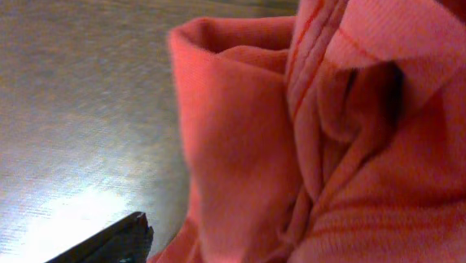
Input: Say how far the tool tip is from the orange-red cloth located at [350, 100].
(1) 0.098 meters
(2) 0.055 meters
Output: 2
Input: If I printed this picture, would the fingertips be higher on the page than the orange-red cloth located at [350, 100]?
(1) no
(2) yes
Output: 1
